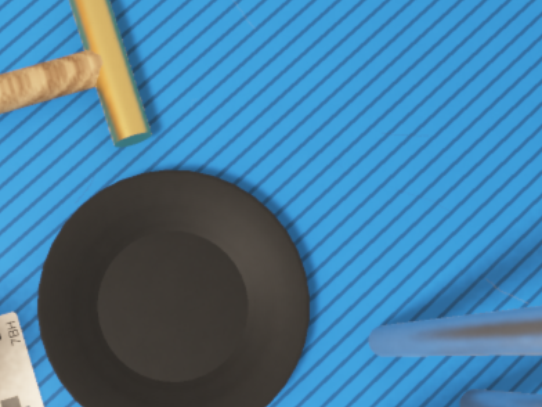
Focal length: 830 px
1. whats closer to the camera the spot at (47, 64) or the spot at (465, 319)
The spot at (465, 319) is nearer the lens.
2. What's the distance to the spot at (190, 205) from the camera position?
I'd estimate 0.561m.
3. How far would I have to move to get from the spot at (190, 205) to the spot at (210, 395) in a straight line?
0.128m or so.
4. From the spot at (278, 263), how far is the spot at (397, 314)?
Roughly 0.093m.
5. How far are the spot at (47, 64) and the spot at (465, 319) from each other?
Somewhere around 0.310m.
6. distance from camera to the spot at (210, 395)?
Around 0.541m.
